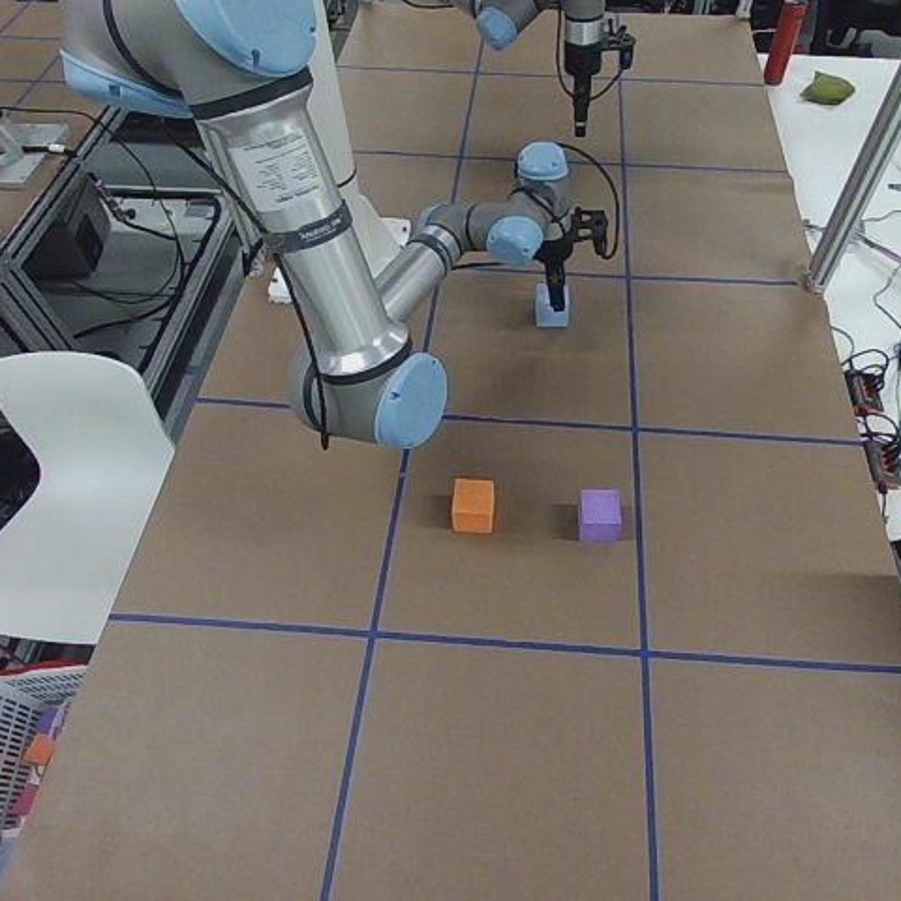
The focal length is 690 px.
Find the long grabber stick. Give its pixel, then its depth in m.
(883, 250), 1.657 m
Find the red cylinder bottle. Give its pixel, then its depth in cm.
(789, 29), 197.0 cm
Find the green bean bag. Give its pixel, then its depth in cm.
(824, 87), 203.8 cm
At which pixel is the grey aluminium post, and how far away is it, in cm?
(892, 132), 113.6 cm
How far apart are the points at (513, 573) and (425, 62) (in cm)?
157.3
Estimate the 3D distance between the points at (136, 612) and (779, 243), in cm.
143.2
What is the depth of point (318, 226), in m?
0.689
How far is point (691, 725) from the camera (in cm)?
95.0
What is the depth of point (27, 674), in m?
1.602
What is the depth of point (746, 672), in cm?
98.9
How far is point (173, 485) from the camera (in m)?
1.158
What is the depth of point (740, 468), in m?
1.190
